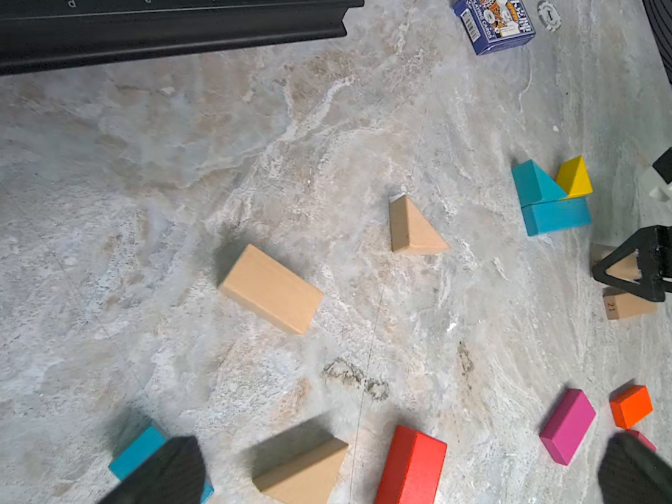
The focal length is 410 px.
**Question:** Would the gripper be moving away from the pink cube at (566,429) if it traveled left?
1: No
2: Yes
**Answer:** 2

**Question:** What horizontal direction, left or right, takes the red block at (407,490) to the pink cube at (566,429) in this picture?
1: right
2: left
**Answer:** 1

